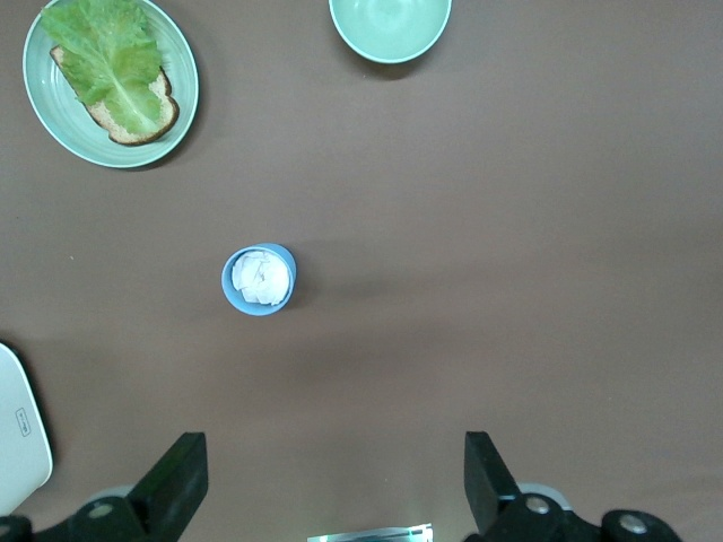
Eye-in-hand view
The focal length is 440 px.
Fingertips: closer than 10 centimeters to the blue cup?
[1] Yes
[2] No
[2] No
